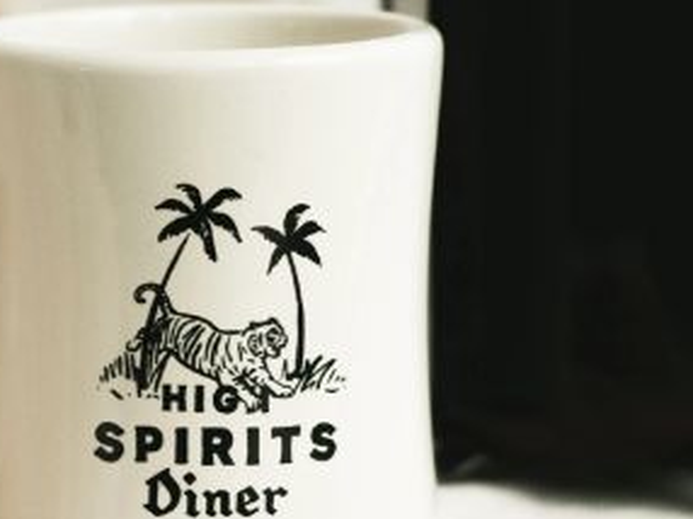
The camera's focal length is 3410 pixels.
the black printed logo on mug near (x=219, y=369) measured width: 0.038 metres
depth to the black printed logo on mug near (x=219, y=369): 0.556 metres
distance camera to the white ceramic mug near (x=170, y=321): 0.555 metres
the mug rim camera depth: 0.615 metres
range the white ceramic mug near (x=170, y=321) to the mug rim near (x=195, y=32): 0.079 metres
length (the black printed logo on mug near (x=219, y=369)): 0.053 metres
